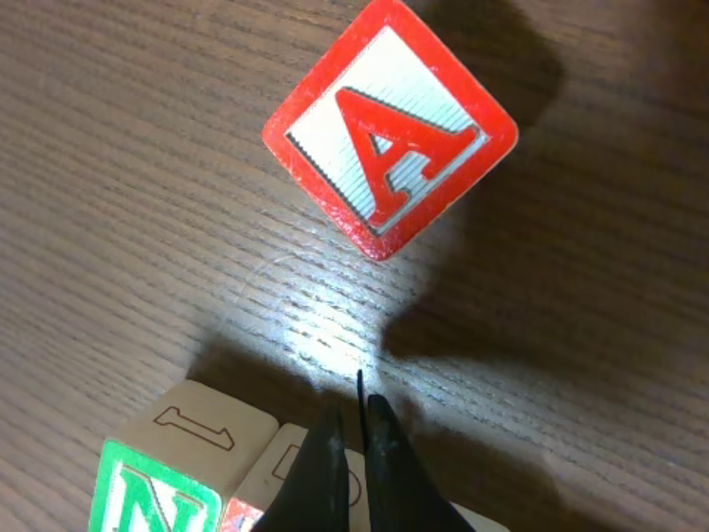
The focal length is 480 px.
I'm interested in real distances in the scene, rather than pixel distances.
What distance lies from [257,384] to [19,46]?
0.350ft

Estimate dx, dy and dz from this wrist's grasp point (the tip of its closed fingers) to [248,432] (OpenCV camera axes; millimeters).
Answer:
(-22, 5, 19)

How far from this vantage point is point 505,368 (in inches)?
4.21

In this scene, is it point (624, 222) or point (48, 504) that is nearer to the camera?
point (624, 222)

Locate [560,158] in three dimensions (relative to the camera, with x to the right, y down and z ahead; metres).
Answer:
(0.041, -0.021, 0.096)

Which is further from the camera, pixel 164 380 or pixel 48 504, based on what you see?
pixel 48 504

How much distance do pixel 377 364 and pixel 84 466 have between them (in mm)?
100

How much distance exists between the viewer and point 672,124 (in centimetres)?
9.0

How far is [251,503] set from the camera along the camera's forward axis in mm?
95

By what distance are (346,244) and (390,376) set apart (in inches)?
1.29

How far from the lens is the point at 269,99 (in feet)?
0.352

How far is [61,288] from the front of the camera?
0.434 ft

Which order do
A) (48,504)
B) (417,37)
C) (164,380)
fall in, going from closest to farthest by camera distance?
(417,37) < (164,380) < (48,504)

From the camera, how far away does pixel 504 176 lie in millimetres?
99

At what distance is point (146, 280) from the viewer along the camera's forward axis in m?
0.125

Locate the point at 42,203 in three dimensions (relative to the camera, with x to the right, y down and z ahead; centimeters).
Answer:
(-8.6, -1.7, 12.8)

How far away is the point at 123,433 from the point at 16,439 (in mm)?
77

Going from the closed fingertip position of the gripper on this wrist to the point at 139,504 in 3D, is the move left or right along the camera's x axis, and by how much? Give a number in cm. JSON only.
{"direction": "left", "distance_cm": 4.3}

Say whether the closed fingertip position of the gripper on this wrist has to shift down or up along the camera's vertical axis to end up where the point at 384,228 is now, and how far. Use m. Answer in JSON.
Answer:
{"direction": "up", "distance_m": 0.040}

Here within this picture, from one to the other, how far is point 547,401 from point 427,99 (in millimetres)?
72

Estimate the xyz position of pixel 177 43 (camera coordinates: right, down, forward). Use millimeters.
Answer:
(-41, -52, 110)

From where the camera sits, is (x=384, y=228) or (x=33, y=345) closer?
(x=384, y=228)

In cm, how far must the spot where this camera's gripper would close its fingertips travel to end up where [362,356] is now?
2.4

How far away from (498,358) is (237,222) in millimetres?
68

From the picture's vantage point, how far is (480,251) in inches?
4.06

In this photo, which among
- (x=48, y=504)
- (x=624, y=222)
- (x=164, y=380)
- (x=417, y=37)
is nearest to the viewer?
(x=417, y=37)

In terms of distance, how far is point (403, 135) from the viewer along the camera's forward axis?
7.2 centimetres
